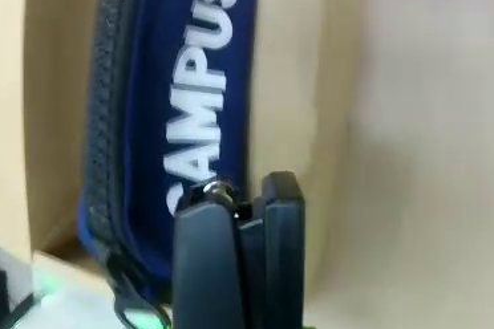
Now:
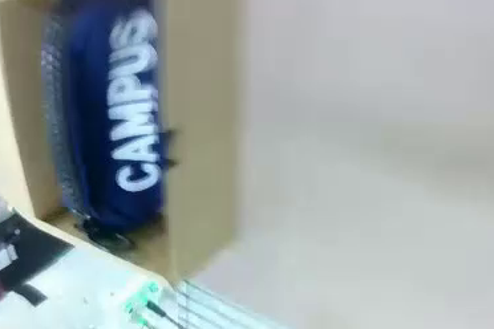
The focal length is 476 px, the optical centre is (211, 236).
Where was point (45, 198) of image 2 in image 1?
[50, 224]
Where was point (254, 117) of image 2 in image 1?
[377, 131]
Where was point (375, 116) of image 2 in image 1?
out of view
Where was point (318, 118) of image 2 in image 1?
[466, 136]
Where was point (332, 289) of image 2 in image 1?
out of view
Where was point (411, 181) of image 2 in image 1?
out of view
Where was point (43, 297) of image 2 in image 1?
out of view
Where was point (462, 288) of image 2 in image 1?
out of view
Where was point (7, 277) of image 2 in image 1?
out of view
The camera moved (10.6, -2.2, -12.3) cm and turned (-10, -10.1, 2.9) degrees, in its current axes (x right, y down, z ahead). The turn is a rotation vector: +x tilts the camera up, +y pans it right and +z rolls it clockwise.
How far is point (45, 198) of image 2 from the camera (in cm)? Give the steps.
In image 1: (50, 224)
Lens distortion: too large to triangulate
Estimated depth ≈ 45.9 cm
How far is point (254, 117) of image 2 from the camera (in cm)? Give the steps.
In image 1: (377, 131)
Lens distortion: too large to triangulate
Estimated depth ≈ 35.4 cm
